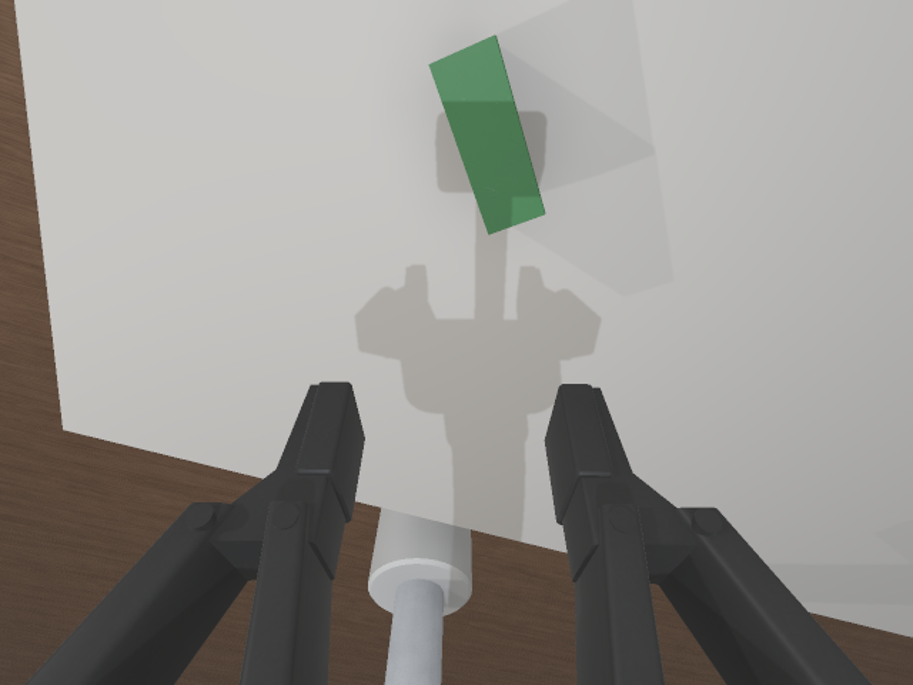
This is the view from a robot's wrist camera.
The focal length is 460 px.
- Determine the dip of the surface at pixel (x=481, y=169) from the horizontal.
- 0 degrees
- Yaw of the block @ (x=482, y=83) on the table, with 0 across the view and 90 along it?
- 69 degrees
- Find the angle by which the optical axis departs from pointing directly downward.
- 32 degrees
